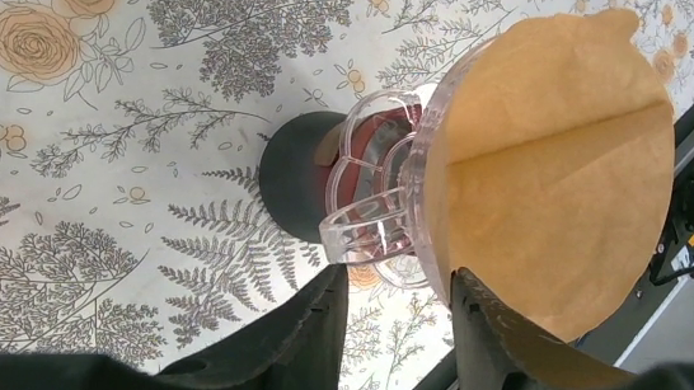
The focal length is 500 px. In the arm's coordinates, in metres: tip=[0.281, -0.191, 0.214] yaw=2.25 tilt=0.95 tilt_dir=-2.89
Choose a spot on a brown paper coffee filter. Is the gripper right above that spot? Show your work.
Brown paper coffee filter: at (549, 181)
Where the gripper would land: (242, 230)
Gap right in the picture ≈ 0.076 m
Gap up in the picture ≈ 0.031 m
Picture right, in the arm's axes = (cos(yaw), sin(yaw)) = (cos(2.25), sin(2.25)) = (-0.628, 0.778)
Picture up, in the arm's axes = (-sin(yaw), cos(yaw)) = (-0.778, -0.628)
Move = gap right · picture right + gap up · picture up = 0.076 · (-0.628, 0.778) + 0.031 · (-0.778, -0.628) = (-0.072, 0.040) m
New position = tip + move = (0.281, -0.191) + (-0.072, 0.040) = (0.209, -0.151) m
Length of the move = √((-0.072)² + 0.040²) = 0.082 m
Lined up (within 0.02 m)? 0.082 ≥ 0.02, so no
